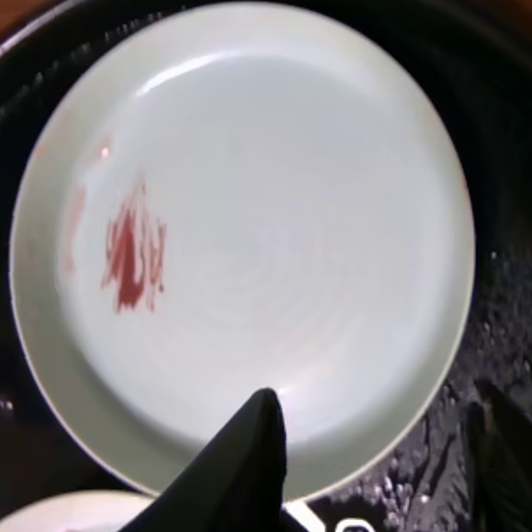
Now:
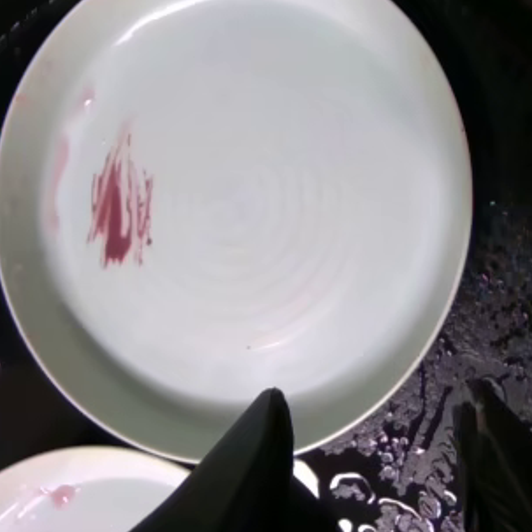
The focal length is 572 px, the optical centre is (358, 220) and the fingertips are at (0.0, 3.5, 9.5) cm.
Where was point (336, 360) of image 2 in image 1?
[341, 407]
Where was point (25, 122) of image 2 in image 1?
[44, 170]
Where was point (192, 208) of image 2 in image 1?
[203, 256]
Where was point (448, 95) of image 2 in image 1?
[451, 153]
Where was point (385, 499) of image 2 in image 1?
out of view
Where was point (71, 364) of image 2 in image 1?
[81, 407]
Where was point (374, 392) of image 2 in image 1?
[380, 439]
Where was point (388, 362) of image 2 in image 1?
[394, 409]
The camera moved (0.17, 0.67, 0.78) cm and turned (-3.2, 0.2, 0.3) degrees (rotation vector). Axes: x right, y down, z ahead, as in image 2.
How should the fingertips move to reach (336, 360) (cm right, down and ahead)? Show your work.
In image 1: (341, 407)
Lens distortion: small, but the parallax is too slight for a reliable depth
Estimated depth ~ 20.3 cm
Right of the camera = (x - centre x) * depth / focal length = (336 - 358) * 20.3 / 572 = -0.8 cm
Down from the camera = (y - centre y) * depth / focal length = (360 - 220) * 20.3 / 572 = 5.0 cm
From the fingertips = (right, down, depth) - fingertips = (-0.8, 5.0, 20.3) - (0.0, 3.5, 9.5) = (-0.8, 1.5, 10.8) cm
Is that point where the fingertips would close? no
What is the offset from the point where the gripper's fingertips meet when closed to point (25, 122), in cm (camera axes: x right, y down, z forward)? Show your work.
In image 1: (44, 170)
Lens distortion: small, but the parallax is too slight for a reliable depth
Estimated depth ~ 22.0 cm
Right of the camera = (x - centre x) * depth / focal length = (25 - 358) * 22.0 / 572 = -12.8 cm
Down from the camera = (y - centre y) * depth / focal length = (122 - 220) * 22.0 / 572 = -3.8 cm
From the fingertips = (right, down, depth) - fingertips = (-12.8, -3.8, 22.0) - (0.0, 3.5, 9.5) = (-12.8, -7.3, 12.5) cm
Is that point where the fingertips would close? no
